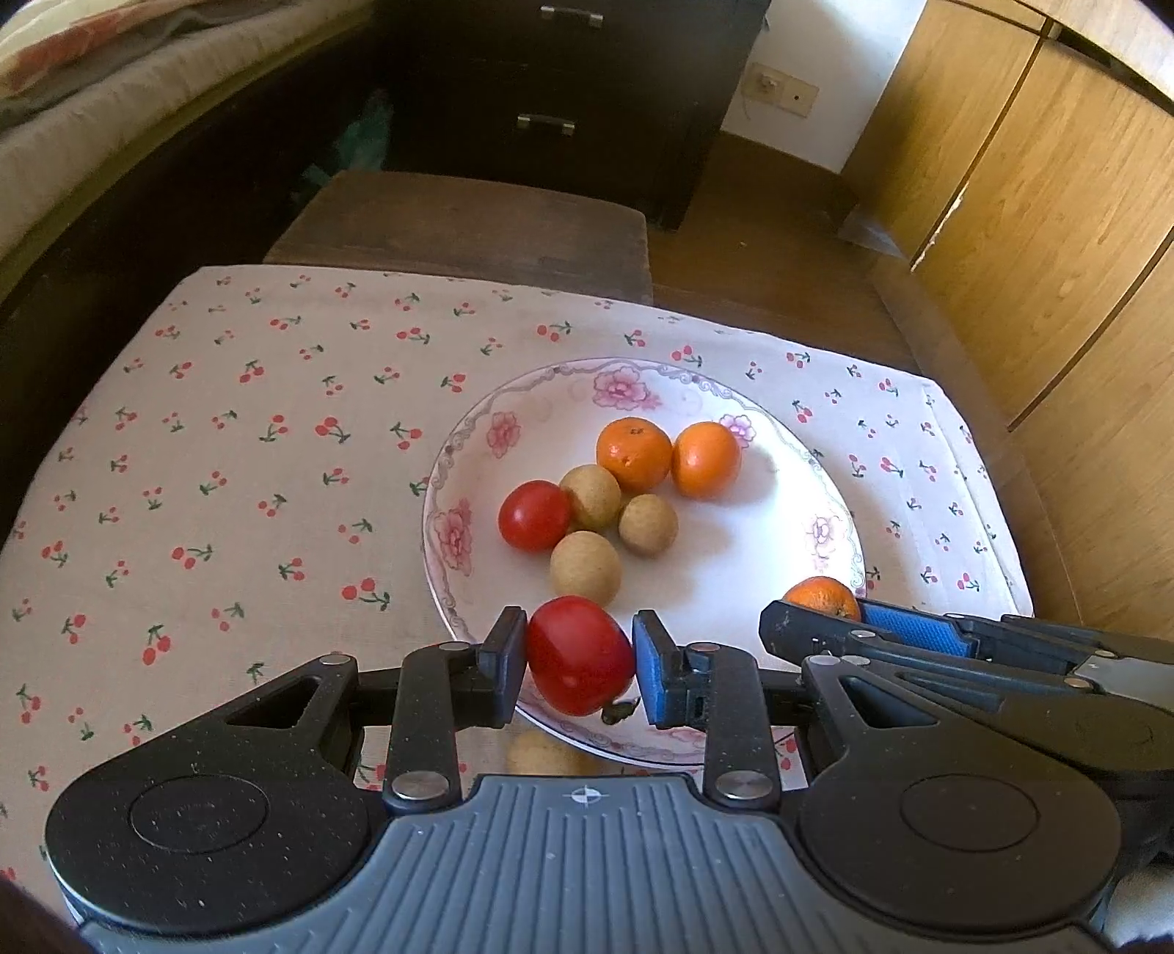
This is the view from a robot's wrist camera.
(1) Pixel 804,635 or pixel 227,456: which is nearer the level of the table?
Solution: pixel 227,456
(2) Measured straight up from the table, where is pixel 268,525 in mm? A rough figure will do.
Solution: approx. 0 mm
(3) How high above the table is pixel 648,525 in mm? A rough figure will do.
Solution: approx. 21 mm
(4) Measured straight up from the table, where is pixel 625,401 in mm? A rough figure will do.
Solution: approx. 15 mm
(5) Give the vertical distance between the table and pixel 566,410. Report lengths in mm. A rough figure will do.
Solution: approx. 15 mm
